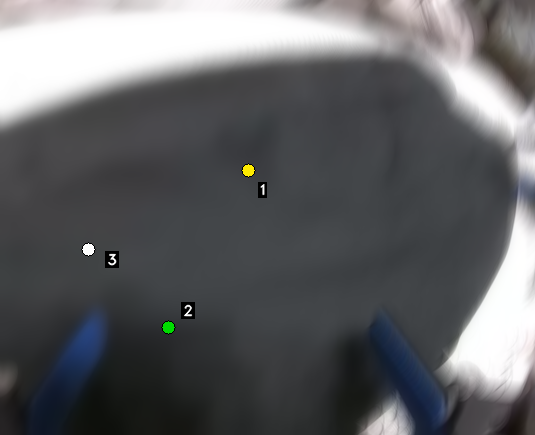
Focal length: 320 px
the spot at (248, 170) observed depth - 199 millimetres
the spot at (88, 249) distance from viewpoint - 141 millimetres
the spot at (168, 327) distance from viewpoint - 130 millimetres
